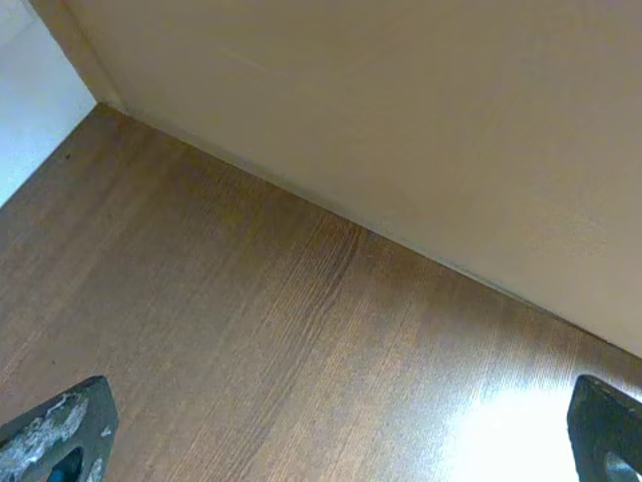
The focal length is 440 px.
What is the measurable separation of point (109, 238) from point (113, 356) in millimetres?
144

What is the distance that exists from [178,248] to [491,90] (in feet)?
1.308

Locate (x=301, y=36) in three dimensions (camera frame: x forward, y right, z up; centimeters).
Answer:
(33.4, -1.4, 15.7)

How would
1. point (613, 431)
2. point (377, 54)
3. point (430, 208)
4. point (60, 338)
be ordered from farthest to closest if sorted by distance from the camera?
point (60, 338) → point (430, 208) → point (377, 54) → point (613, 431)

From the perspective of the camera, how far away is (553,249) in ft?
1.319

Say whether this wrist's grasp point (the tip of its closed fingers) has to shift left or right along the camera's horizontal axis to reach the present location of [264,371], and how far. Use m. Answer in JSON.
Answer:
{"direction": "left", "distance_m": 0.067}

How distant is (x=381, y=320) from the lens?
1.671 ft

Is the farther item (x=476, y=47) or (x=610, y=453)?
(x=476, y=47)

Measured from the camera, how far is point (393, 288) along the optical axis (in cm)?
52.5

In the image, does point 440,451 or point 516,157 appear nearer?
point 516,157

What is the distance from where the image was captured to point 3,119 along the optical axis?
1.654ft

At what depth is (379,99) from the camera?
349 mm

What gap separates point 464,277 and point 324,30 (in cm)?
34.4

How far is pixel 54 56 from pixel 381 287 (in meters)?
0.470

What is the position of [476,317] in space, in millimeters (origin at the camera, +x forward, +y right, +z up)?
(514, 189, -93)

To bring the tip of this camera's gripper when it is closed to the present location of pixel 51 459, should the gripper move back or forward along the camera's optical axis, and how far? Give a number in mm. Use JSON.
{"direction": "back", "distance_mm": 20}

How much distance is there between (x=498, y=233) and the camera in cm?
42.6

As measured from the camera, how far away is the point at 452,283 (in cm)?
52.9

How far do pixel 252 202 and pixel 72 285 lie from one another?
0.228 meters

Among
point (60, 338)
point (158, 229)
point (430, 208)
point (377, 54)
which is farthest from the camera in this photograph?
point (158, 229)

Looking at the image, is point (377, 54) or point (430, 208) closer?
point (377, 54)

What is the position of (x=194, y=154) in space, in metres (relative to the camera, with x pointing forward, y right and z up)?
(0.591, -0.168, 0.116)

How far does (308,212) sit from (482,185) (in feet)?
0.801

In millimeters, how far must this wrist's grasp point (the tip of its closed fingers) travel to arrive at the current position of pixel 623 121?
268

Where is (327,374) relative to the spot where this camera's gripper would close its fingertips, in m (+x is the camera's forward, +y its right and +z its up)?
(0.390, 0.002, -0.114)

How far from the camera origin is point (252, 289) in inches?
20.48

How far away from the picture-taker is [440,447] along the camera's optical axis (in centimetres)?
45.9
